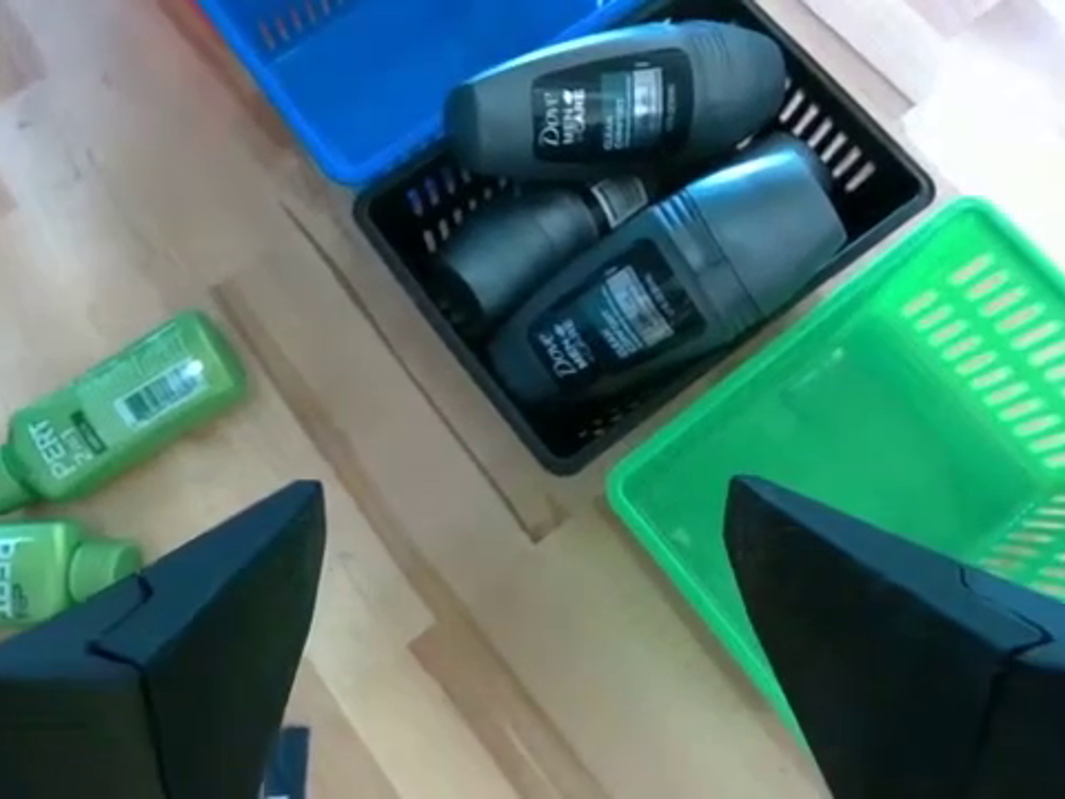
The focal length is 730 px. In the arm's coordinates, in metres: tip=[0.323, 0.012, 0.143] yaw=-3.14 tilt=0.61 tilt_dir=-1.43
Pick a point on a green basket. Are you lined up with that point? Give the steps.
Green basket: pixel (899, 422)
Where the gripper would land if it went straight down: (544, 553)
Error right in the image ≈ 0.131 m
Error up in the image ≈ 0.047 m
Image right, in the arm's axes = (cos(yaw), sin(yaw)) = (cos(-3.14), sin(-3.14)) = (-1.000, -0.002)
Image up, in the arm's axes = (-sin(yaw), cos(yaw)) = (0.002, -1.000)
Move = error right × image right + error up × image up = 0.131 × (-1.000, -0.002) + 0.047 × (0.002, -1.000) = (-0.131, -0.047) m
Goal = tip + move = (0.323, 0.012) + (-0.131, -0.047) = (0.192, -0.035) m
Length of the move = √((-0.131)² + (-0.047)²) = 0.139 m
Lined up (within 0.02 m)? 0.139 ≥ 0.02, so no
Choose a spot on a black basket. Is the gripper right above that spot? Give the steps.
Black basket: pixel (879, 154)
Where the gripper would land if it went straight down: (544, 553)
Error right in the image ≈ 0.111 m
Error up in the image ≈ 0.126 m
Image right, in the arm's axes = (cos(yaw), sin(yaw)) = (cos(-3.14), sin(-3.14)) = (-1.000, -0.002)
Image up, in the arm's axes = (-sin(yaw), cos(yaw)) = (0.002, -1.000)
Move = error right × image right + error up × image up = 0.111 × (-1.000, -0.002) + 0.126 × (0.002, -1.000) = (-0.111, -0.126) m
Goal = tip + move = (0.323, 0.012) + (-0.111, -0.126) = (0.212, -0.114) m
Length of the move = √((-0.111)² + (-0.126)²) = 0.168 m
Lined up (within 0.02 m)? 0.168 ≥ 0.02, so no
